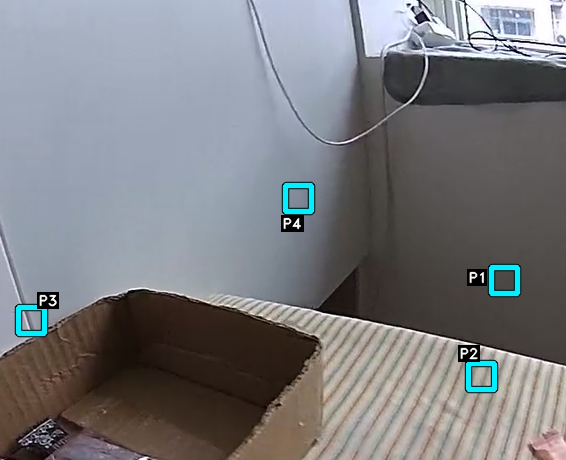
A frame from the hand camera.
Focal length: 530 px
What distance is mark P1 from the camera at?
75.9 centimeters
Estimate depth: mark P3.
31.2 centimeters
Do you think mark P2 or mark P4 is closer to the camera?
Mark P2
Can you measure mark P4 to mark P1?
35.9 centimeters
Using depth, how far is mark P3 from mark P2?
30.9 centimeters
